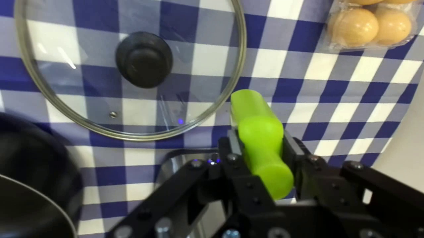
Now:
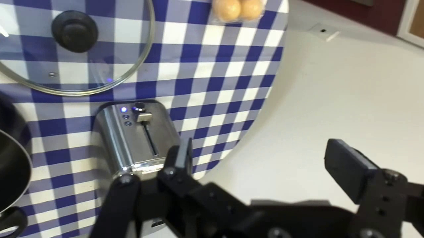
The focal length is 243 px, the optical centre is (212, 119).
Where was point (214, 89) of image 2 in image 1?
[313, 138]
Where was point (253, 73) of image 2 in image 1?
[369, 119]
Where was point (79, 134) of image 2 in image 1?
[141, 185]
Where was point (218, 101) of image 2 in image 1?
[315, 153]
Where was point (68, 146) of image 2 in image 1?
[126, 199]
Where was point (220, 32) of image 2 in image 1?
[332, 63]
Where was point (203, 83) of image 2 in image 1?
[299, 130]
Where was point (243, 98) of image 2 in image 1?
[350, 151]
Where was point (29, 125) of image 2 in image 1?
[83, 172]
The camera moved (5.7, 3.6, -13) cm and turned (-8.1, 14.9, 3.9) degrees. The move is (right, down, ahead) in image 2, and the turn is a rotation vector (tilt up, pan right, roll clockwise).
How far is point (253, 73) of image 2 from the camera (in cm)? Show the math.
In image 1: (369, 119)
Lens distortion: small
Without the rotation = (369, 119) rotated by (8.1, -14.9, -3.9) degrees = (291, 79)
Shift in x = 291 - 253 = 38 px
Pixels from centre = 291 - 212 = 79 px
Depth = (focal length · move right - pixels from centre · move ahead) / shift = (243 · 5.7 - 79 · (-13)) / 38 = (1385.1 - (-1027)) / 38 = 2412.1 / 38 = 63.5 cm
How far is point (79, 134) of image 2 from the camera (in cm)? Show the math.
In image 1: (141, 185)
Lens distortion: small
Without the rotation = (141, 185) rotated by (8.1, -14.9, -3.9) degrees = (73, 162)
Shift in y = 162 - 134 = 28 px
Pixels from centre = 162 - 119 = 43 px
Depth = (focal length · move down - pixels from centre · move ahead) / shift = (243 · 3.6 - 43 · (-13)) / 28 = (874.8 - (-559)) / 28 = 1433.8 / 28 = 51.2 cm
